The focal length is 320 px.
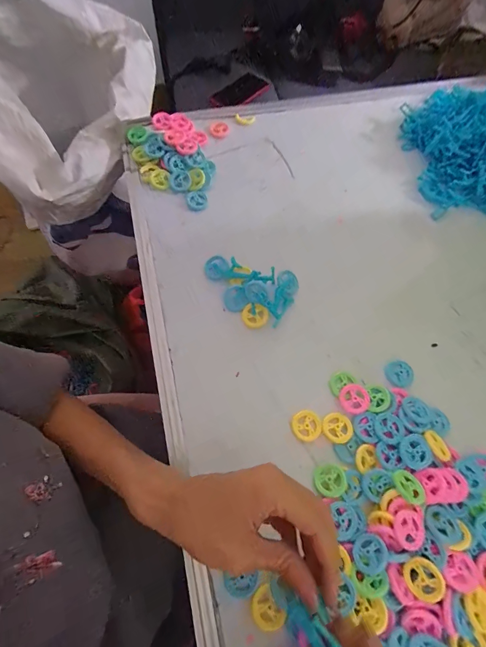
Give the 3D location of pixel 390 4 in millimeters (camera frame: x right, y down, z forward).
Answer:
(400, -865, 858)

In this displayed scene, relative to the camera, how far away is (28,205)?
17.83 inches

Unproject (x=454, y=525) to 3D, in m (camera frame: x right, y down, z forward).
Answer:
(0.186, 0.178, 0.278)

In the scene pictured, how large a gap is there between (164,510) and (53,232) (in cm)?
56.3

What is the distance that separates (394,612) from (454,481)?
0.119 meters

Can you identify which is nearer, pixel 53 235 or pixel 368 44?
pixel 53 235

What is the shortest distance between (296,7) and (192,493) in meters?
1.047

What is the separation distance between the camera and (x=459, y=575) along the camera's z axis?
0.259 meters

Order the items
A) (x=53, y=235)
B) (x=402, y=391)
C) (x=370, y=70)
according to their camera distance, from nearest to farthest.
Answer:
1. (x=402, y=391)
2. (x=53, y=235)
3. (x=370, y=70)

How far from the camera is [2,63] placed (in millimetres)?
596

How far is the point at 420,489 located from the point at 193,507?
0.201 m

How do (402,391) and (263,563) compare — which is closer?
(263,563)

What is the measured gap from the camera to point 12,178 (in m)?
0.443

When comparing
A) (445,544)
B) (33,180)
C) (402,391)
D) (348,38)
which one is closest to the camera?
(445,544)

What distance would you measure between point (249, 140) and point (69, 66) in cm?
39.3

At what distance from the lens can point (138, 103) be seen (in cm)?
55.4

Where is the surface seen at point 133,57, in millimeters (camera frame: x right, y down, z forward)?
(-172, -417, 495)

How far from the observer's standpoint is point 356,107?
0.510 m

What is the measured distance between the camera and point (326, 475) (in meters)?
0.300

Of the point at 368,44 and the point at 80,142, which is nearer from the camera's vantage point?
the point at 80,142

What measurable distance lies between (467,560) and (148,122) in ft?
2.090

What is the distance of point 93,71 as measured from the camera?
1.987 feet

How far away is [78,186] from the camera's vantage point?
1.445ft
